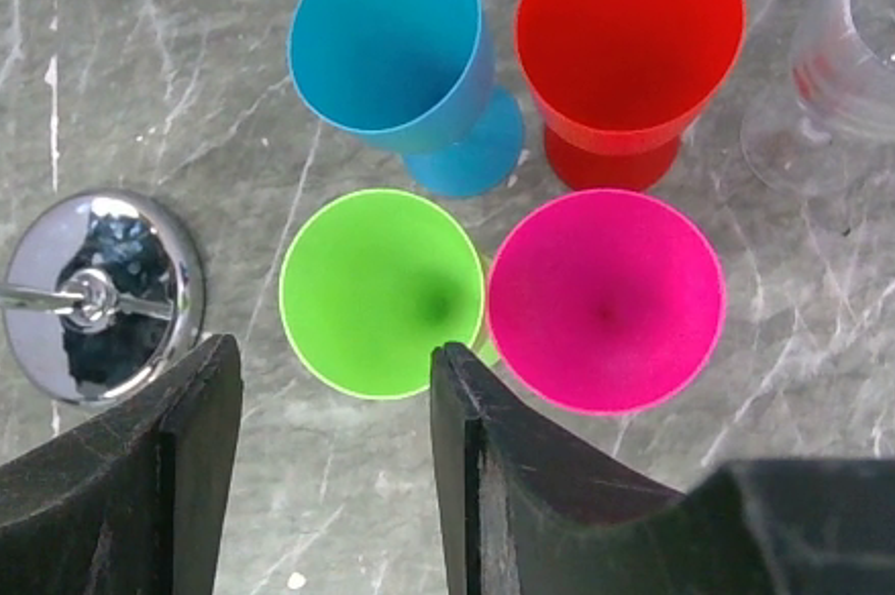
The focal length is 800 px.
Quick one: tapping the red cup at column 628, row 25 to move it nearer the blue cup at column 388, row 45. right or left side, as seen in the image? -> right
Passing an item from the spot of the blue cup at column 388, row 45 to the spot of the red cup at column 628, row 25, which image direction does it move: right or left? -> right
